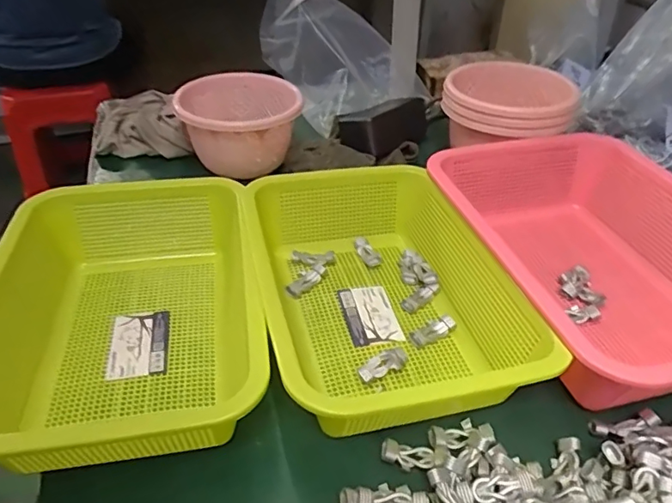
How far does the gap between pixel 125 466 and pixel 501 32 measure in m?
2.36

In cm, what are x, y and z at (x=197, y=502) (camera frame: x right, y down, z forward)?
(-8.7, 15.7, 32.6)

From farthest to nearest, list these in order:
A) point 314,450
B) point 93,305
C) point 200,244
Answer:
1. point 200,244
2. point 93,305
3. point 314,450

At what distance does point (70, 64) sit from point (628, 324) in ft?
4.25

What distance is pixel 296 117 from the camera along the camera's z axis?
1.963 ft

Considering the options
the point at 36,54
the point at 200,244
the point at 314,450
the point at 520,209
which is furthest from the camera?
the point at 36,54

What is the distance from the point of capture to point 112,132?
0.65 metres

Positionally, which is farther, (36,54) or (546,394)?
(36,54)

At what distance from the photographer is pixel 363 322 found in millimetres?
442

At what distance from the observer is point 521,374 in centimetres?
32.2

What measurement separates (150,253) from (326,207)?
0.17 m

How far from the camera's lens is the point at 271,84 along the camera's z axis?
0.64m

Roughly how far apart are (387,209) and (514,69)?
0.24 m

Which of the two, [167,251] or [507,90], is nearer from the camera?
[167,251]

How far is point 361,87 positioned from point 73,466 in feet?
1.99

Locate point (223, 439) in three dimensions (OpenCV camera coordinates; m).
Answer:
(-0.075, 0.127, 0.351)

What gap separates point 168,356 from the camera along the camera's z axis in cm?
41.2

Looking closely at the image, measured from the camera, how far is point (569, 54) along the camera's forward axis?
0.76 m

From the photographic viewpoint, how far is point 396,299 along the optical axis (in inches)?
18.38

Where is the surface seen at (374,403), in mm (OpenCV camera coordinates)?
(22, 87, 299)

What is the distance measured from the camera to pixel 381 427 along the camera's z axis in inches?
14.29

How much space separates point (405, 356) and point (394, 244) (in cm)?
15.6

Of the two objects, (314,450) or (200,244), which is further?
(200,244)
